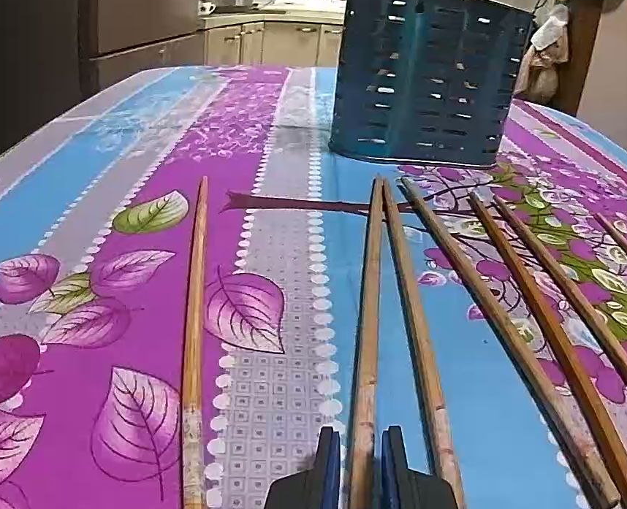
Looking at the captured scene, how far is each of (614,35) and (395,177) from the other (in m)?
1.569

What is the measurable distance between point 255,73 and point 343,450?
64.5cm

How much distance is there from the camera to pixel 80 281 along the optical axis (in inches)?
7.59

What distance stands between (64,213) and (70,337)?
12.2 centimetres

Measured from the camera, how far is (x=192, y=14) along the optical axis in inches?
46.14

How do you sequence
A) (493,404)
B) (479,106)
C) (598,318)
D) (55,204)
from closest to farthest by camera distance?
(493,404), (598,318), (55,204), (479,106)

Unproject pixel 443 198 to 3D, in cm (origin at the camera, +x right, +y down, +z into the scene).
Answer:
(8.6, -3.9, 29.4)

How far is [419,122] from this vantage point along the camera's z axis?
32.7 cm

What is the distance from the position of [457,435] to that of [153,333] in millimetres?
119

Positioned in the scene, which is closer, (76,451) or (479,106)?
(76,451)

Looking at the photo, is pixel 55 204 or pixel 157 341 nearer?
pixel 157 341

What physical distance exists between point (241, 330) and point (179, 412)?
0.044m

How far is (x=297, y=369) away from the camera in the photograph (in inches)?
6.15

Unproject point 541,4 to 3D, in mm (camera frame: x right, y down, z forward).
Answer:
(958, -1165, 1601)

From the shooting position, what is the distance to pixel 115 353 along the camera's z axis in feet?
0.512

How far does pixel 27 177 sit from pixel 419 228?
0.977 ft

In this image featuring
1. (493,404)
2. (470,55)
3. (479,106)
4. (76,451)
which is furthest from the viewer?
(479,106)

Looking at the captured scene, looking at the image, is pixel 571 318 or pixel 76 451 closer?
pixel 76 451

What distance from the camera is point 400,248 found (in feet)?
0.743

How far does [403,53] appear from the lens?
0.297 metres

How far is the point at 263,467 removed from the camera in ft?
0.398

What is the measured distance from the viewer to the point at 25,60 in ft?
2.506

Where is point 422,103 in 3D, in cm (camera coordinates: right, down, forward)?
(7.9, -11.6, 32.0)
